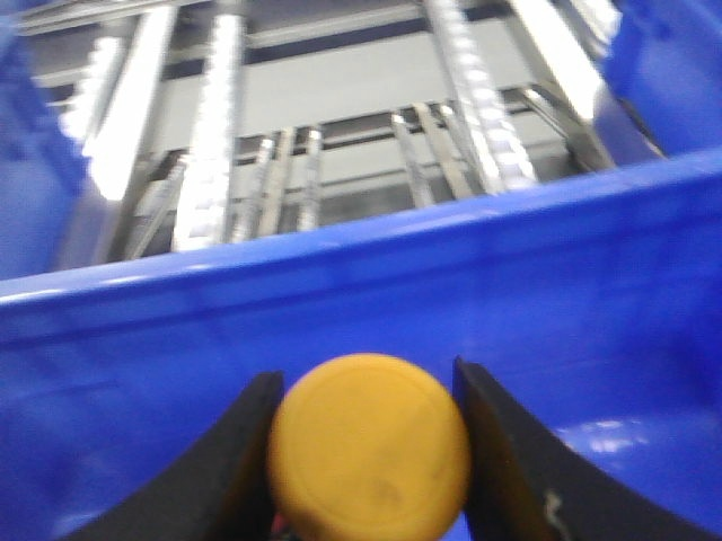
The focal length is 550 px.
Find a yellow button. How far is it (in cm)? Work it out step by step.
Position in the image: (369, 459)
Edges: (269, 447), (467, 447)
Apparent size = 467 - 269 = 198 px
True size ~ 3.5 cm
Distance = focal length * true size / apparent size = 550 * 3.5 / 198 = 9.7 cm
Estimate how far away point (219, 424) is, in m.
0.09
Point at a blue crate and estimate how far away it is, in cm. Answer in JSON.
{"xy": [41, 162], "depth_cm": 49.8}
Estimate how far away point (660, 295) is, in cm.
31.3
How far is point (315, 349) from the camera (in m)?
0.31
